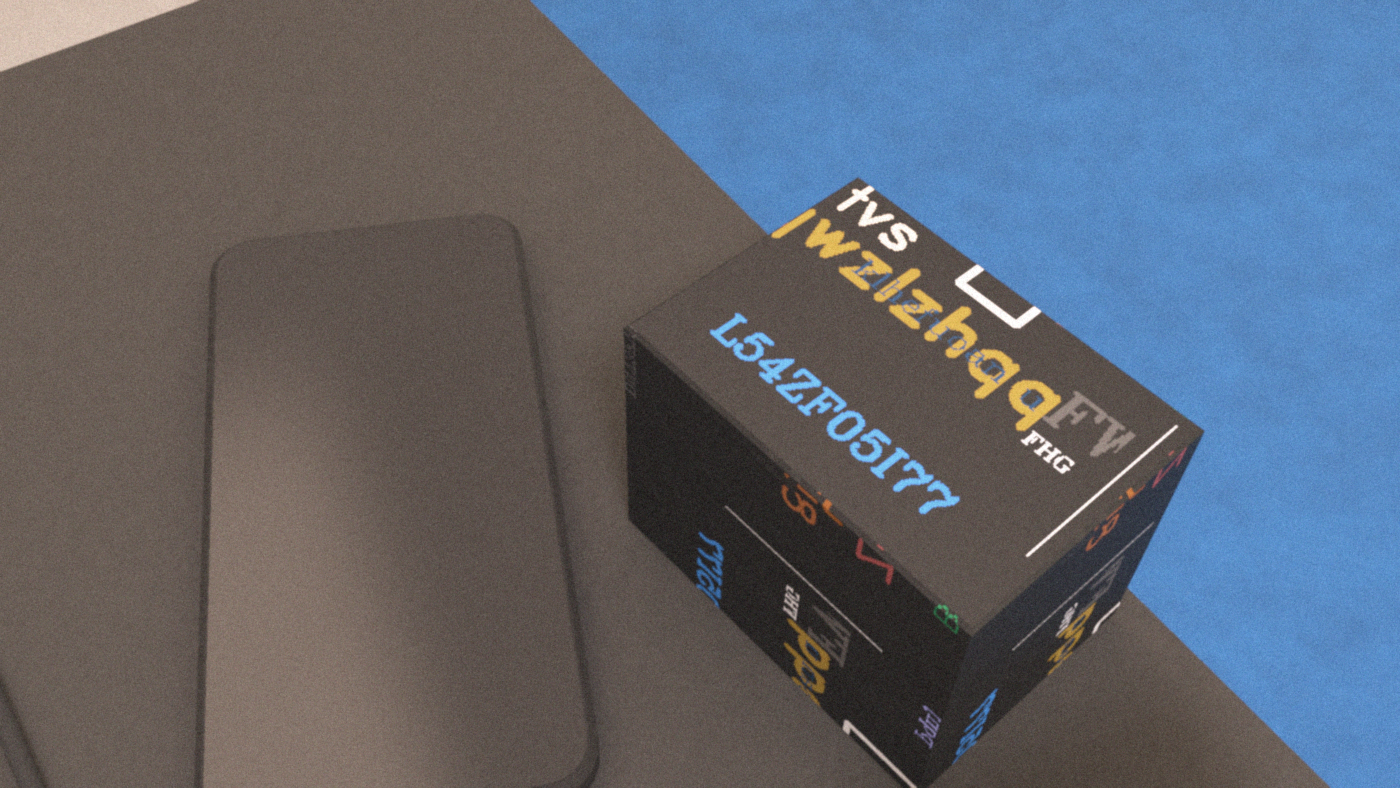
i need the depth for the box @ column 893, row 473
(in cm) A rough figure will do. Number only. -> 22
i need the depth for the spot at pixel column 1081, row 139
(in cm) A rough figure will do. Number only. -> 151
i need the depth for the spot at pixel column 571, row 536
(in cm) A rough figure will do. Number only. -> 29
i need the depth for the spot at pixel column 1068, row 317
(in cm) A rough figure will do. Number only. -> 135
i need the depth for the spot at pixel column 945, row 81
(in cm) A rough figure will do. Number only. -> 156
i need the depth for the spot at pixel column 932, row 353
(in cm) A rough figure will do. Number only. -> 24
